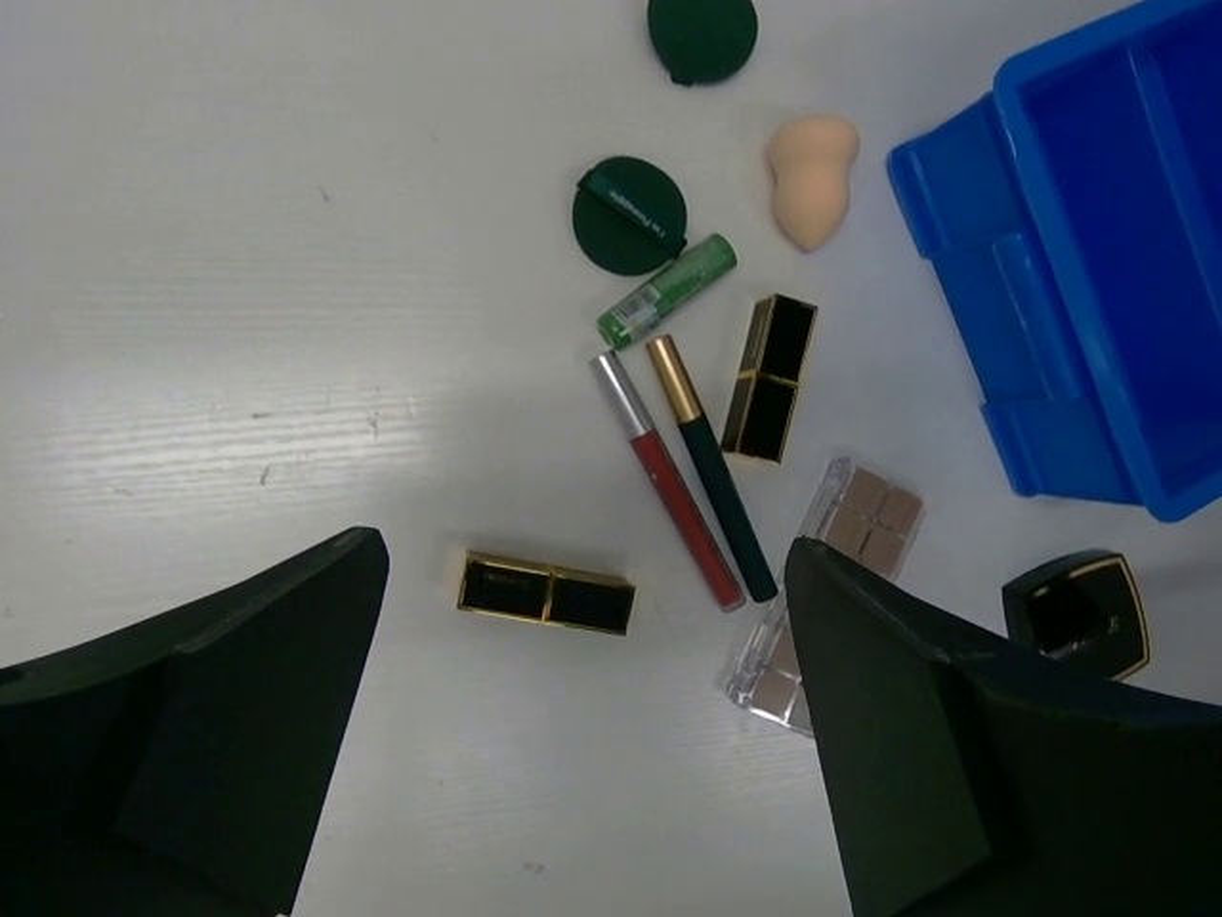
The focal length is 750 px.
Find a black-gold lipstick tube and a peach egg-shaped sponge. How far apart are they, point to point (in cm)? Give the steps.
Black-gold lipstick tube: at (680, 392), depth ≈ 33.5 cm
Peach egg-shaped sponge: at (812, 151), depth ≈ 32.3 cm
Difference across the image ≈ 11.8 cm
Depth difference = 33.5 - 32.3 = 1.2 cm
Total distance = √(difference across the image² + depth difference²) = √(11.8² + 1.2²) = 11.9 cm
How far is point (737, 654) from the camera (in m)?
0.357
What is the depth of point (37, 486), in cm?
29.4
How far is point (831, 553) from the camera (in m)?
0.130
